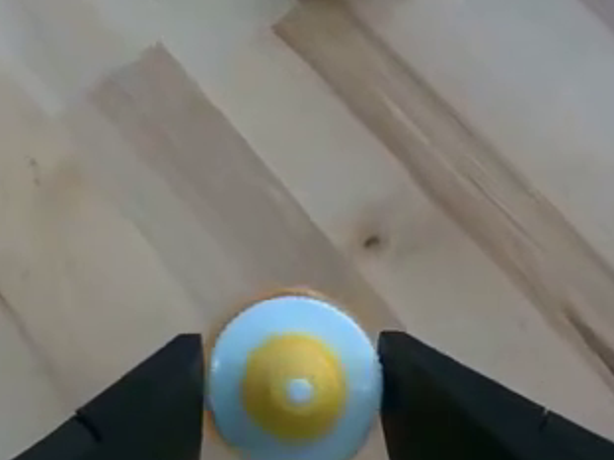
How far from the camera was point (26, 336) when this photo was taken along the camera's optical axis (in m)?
0.185

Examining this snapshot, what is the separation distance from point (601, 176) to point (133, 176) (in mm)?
143

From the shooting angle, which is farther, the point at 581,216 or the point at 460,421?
the point at 581,216

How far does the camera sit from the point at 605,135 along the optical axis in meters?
0.207

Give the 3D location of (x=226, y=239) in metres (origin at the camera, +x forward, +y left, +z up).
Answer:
(0.194, 0.025, -0.003)

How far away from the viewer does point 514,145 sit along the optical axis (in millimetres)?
205

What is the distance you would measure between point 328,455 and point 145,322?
0.107m

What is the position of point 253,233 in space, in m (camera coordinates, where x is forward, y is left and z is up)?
(0.195, 0.017, -0.001)

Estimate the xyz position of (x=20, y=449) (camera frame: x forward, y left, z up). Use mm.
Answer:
(178, 84, -64)

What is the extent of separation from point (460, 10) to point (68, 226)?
0.141 metres

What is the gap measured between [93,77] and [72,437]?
6.28 inches

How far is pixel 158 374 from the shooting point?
0.086m

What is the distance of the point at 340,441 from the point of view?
0.094 m

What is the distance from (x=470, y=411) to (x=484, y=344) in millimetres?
122

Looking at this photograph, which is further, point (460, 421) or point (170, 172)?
point (170, 172)

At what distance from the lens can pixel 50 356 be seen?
7.25 inches

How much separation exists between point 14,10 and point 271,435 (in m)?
0.178

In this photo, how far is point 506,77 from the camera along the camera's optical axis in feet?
0.686

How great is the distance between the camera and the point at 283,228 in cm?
19.6

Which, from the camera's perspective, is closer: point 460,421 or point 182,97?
point 460,421

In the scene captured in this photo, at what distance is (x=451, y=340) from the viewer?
0.191 m
